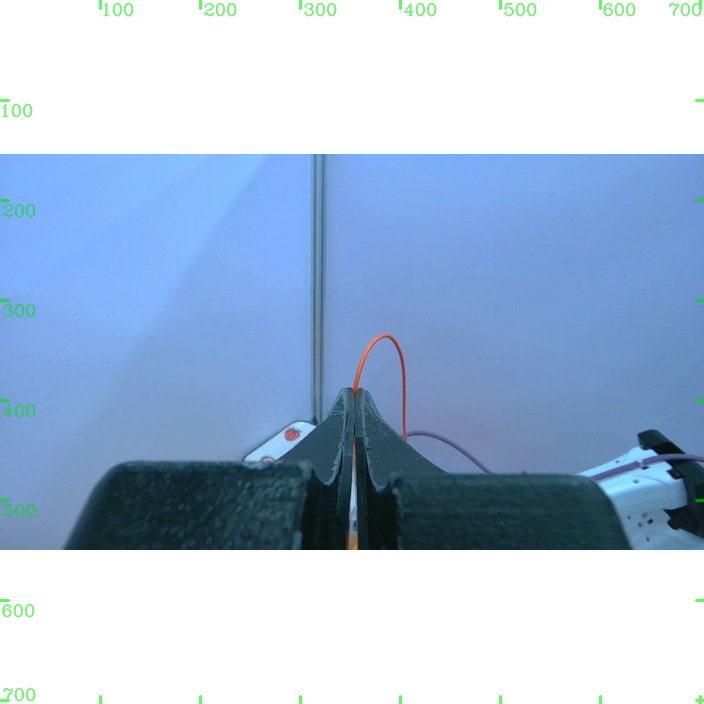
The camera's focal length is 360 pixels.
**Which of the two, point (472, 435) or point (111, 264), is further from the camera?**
point (472, 435)

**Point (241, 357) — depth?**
87.4 centimeters

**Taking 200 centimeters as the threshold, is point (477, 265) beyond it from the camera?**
no

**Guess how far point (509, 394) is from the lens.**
84.8 centimeters

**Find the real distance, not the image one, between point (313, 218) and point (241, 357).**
40.5 centimeters

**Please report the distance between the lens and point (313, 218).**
92.8 centimeters

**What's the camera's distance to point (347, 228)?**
93.1 centimeters

